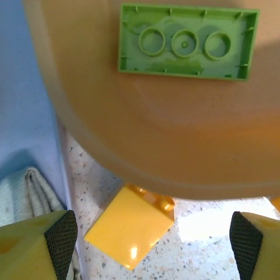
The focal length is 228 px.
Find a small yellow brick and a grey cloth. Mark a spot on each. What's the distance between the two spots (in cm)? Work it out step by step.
Small yellow brick: at (129, 230), depth ≈ 11.5 cm
Grey cloth: at (15, 192), depth ≈ 12.4 cm
Difference across the image ≈ 6.6 cm
Depth difference = 12.4 - 11.5 = 0.9 cm
Total distance = √(difference across the image² + depth difference²) = √(6.6² + 0.9²) = 6.7 cm
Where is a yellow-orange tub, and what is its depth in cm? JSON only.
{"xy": [196, 134], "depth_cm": 12.3}
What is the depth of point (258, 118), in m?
0.124
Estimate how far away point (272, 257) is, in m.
0.062
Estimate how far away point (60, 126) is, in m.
0.135
